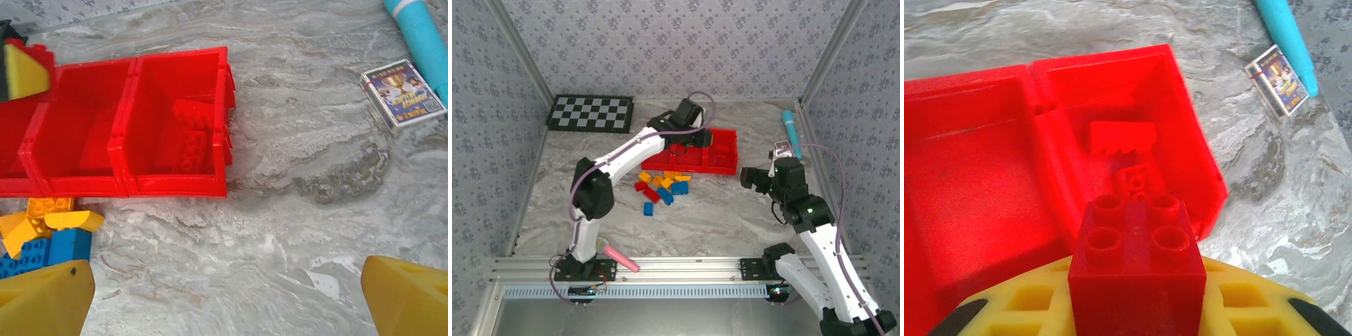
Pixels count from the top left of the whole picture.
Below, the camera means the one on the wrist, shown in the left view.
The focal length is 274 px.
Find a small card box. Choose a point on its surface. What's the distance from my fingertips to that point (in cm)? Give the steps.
Where the fingertips would meet: at (228, 271), depth ≈ 9.3 cm
Small card box: at (402, 94), depth ≈ 32.8 cm
Forward = object depth − fingertip depth = 32.8 − 9.3 = 23.5 cm
Right of the fingertips ≈ 21.5 cm
Down from the fingertips ≈ -12.5 cm
Distance = √(forward² + right² + down²) = √(23.5² + 21.5² + (-12.5)²) = 34.2 cm
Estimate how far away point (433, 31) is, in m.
0.340
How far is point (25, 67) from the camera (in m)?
0.189
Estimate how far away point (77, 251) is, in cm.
32.0
